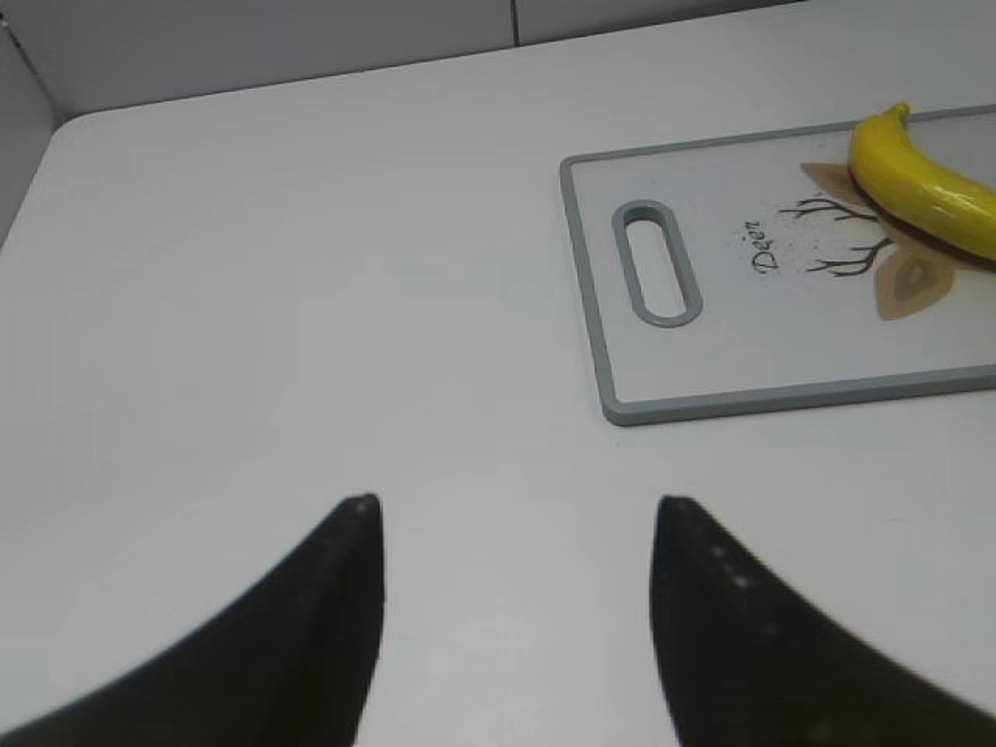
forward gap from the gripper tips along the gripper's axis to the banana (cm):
33.9
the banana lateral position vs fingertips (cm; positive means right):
+24.4
